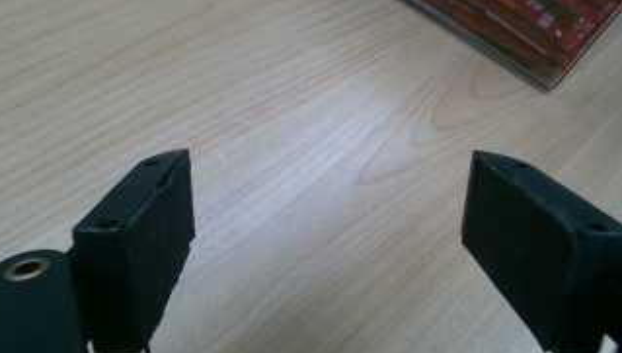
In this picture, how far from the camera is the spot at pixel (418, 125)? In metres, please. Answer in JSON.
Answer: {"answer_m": 0.183}
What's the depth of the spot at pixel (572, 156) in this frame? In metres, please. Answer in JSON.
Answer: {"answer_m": 0.181}
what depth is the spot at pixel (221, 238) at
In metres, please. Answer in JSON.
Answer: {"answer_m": 0.147}
